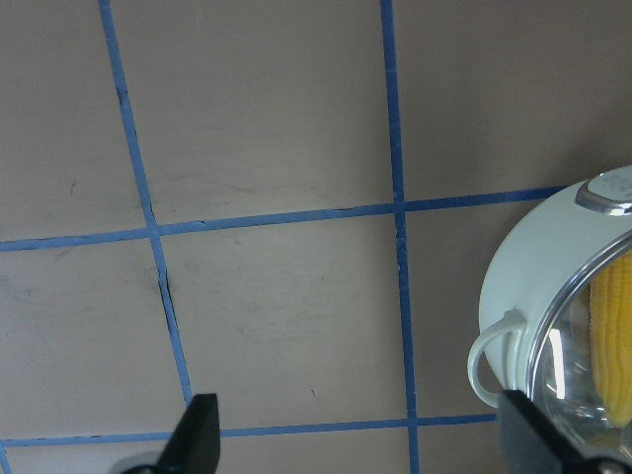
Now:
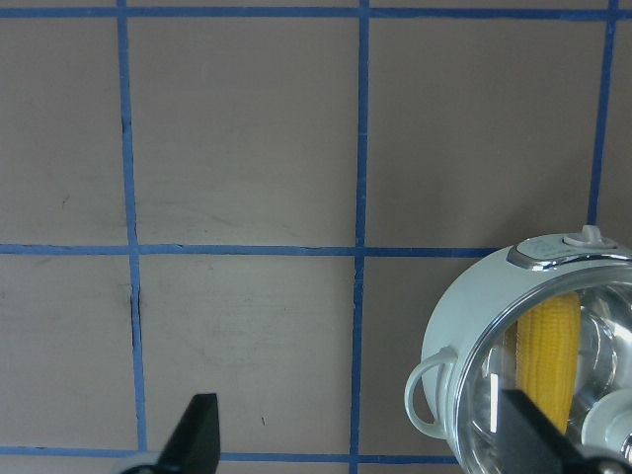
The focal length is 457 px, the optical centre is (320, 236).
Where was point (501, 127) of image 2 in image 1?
[557, 41]
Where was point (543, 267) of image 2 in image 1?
[625, 210]
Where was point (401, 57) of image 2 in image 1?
out of view
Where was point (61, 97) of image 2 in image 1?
[47, 72]
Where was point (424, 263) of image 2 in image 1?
[474, 212]
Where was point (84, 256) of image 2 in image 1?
[103, 244]
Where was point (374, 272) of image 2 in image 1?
[418, 228]
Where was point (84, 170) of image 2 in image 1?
[86, 151]
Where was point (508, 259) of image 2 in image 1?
[576, 201]
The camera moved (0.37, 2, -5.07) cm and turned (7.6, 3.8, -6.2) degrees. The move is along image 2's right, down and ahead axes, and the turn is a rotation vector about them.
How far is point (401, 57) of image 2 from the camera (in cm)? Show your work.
Same point in image 1: out of view, so can't triangulate
Depth ≈ 45.2 cm
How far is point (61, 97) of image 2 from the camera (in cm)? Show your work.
Same point in image 1: (47, 72)
Lens distortion: small
Corrected for the turn = (47, 72) rotated by (-7.6, -3.8, 6.2) degrees = (33, 103)
Parallax in x = 33 - 61 = -28 px
Pixels from centre = 33 - 320 = -287 px
Depth = (focal length · move right - pixels from centre · move ahead) / parallax = (457 · 0.37 - (-287) · (-5.07)) / (-28) = (169.09 - 1455.09) / (-28) = -1286 / (-28) = 45.9 cm
